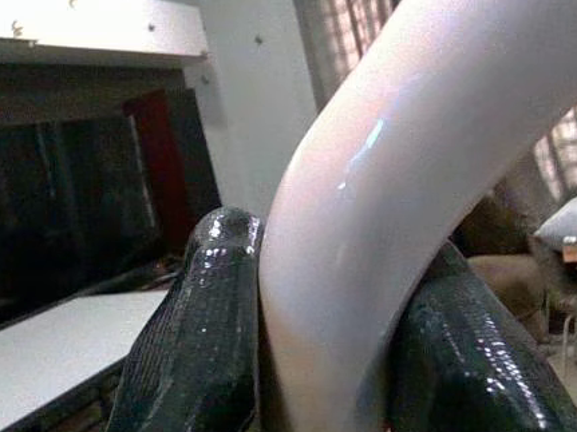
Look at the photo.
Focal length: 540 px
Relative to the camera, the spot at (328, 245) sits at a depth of 2.5 in.
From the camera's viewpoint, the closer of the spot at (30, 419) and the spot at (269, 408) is the spot at (269, 408).
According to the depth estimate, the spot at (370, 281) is 2.5 in from the camera.
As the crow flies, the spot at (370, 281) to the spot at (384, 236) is 0.2 in.
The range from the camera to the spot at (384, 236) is 2.5 in.
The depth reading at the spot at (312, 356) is 2.6 in.
